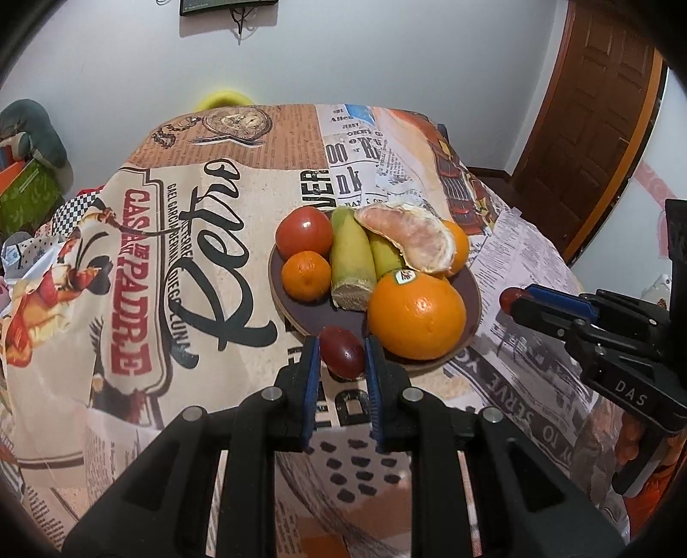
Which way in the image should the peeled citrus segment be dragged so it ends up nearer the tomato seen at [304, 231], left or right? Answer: left
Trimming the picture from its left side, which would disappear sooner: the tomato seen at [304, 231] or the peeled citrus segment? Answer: the tomato
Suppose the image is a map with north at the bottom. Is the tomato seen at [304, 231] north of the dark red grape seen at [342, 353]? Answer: no
